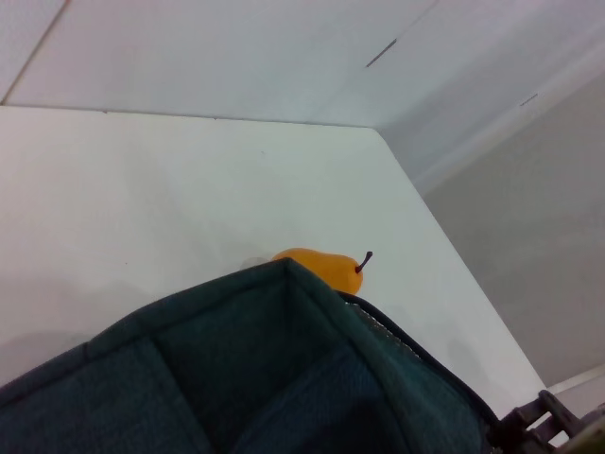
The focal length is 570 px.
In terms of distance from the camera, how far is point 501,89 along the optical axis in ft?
3.37

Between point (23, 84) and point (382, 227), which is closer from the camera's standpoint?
point (23, 84)

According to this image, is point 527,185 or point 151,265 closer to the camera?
point 151,265

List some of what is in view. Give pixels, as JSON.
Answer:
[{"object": "pear", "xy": [316, 268]}]

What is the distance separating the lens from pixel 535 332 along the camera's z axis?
1488mm

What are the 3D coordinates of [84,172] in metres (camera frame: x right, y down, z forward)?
(-0.153, -0.041, 0.417)

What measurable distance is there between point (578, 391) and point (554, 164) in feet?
1.84

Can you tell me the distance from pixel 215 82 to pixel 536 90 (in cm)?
86.6

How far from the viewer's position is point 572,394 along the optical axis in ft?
4.71

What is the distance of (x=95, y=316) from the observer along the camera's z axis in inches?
14.25

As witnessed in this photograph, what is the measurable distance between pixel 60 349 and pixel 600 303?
1385mm

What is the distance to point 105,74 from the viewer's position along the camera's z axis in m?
0.42

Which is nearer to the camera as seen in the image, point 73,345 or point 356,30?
point 73,345

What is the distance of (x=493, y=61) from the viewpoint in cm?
85.6

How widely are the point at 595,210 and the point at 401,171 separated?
756 mm

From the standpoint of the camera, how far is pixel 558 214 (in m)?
1.41

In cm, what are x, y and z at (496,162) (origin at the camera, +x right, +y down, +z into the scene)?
(50.4, -17.0, 146.0)

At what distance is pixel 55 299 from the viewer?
0.35 metres
